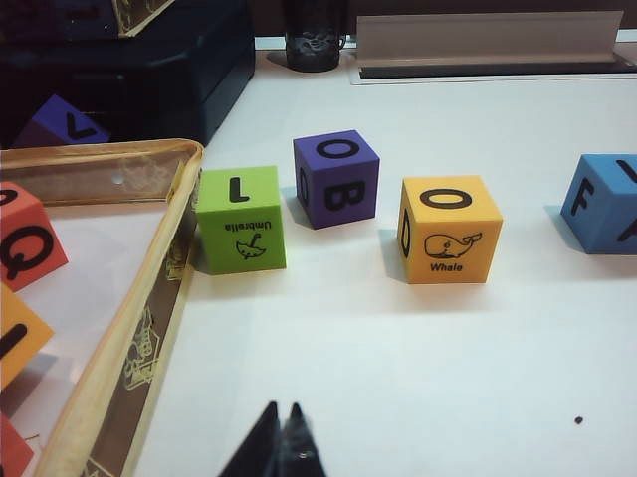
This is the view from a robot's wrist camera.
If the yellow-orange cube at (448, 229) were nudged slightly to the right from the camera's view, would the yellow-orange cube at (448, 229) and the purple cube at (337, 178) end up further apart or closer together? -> further apart
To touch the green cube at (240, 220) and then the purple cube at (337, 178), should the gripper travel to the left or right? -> right
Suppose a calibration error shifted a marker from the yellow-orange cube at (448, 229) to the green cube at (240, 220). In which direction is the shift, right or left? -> left
